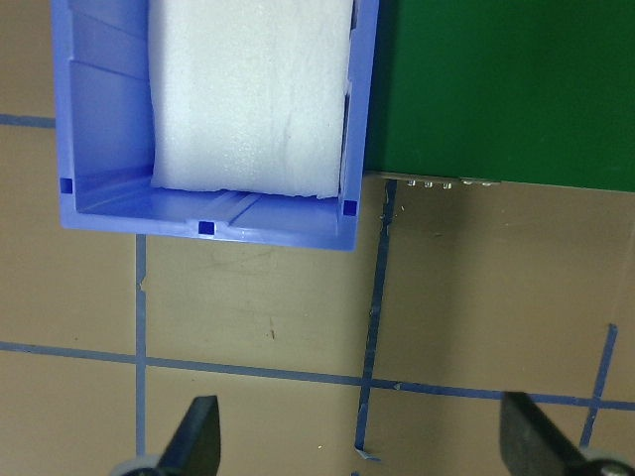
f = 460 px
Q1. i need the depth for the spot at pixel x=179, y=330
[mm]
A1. approximately 479 millimeters

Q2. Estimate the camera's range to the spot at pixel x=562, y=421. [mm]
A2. approximately 487 millimeters

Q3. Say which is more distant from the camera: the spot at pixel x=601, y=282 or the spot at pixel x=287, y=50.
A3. the spot at pixel x=601, y=282

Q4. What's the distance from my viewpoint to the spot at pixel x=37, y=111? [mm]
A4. approximately 433 millimeters

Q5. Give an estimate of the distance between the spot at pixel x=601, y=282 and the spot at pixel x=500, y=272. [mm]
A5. approximately 100 millimeters

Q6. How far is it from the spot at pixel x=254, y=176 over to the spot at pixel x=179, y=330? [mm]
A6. approximately 190 millimeters

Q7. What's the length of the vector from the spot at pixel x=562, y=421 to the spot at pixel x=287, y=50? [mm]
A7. approximately 463 millimeters

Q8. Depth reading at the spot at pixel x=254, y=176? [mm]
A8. approximately 406 millimeters

